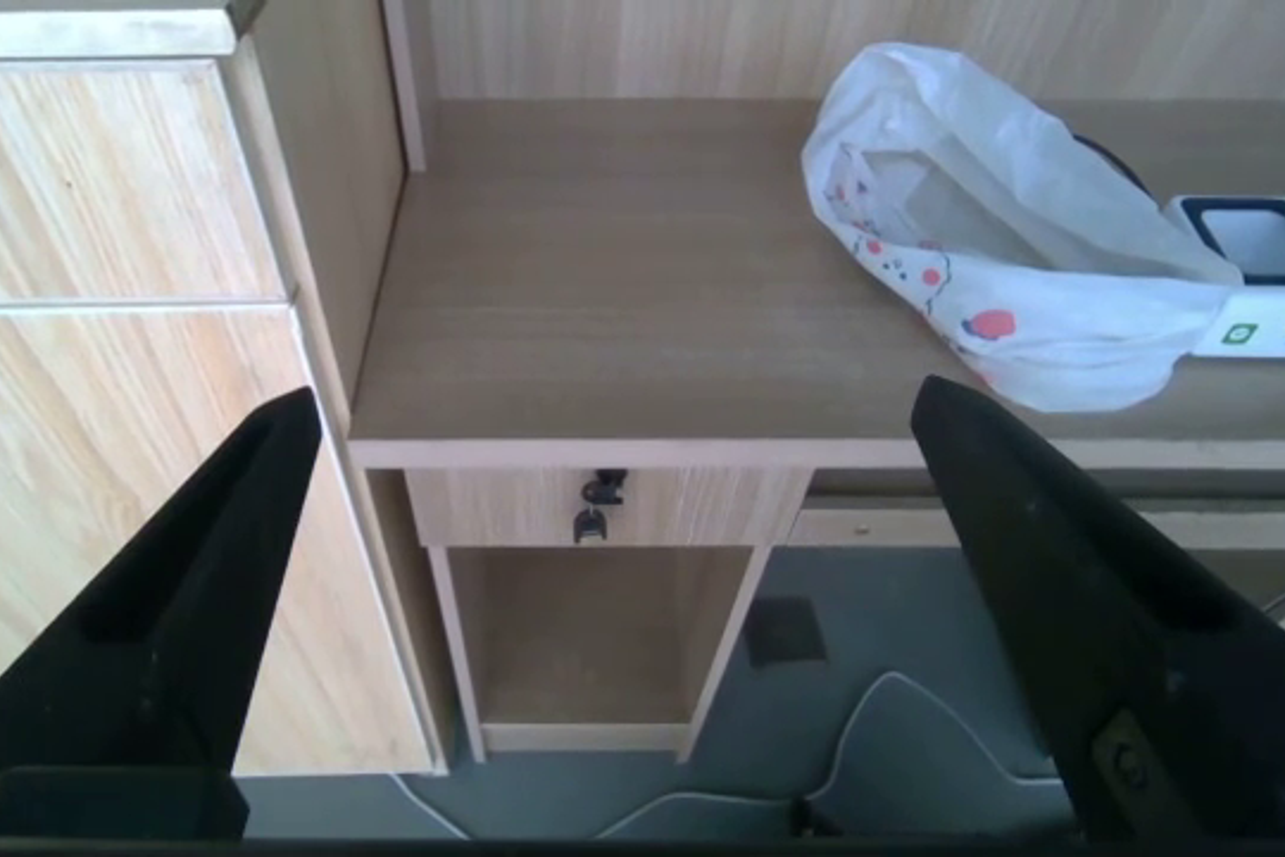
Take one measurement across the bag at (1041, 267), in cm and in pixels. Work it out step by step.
Real size ≈ 31.7 cm
Opposite edges: (831, 93), (1170, 374)
Size in the image = √((1170 − 831)² + (374 − 93)²) = 440 px
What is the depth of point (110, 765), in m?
0.073
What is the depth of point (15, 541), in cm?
55.9
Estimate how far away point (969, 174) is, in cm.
62.8
